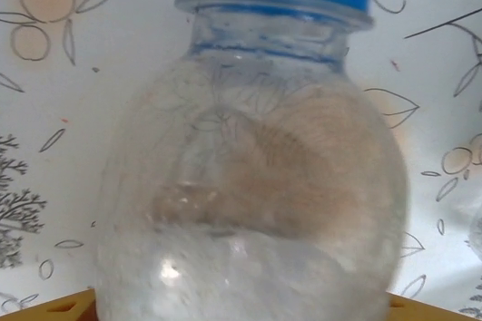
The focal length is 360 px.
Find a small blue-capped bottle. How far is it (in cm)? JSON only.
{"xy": [253, 199], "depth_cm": 7.0}
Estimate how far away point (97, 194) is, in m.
0.10
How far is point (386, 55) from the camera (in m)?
0.09
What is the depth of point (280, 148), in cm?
7.6
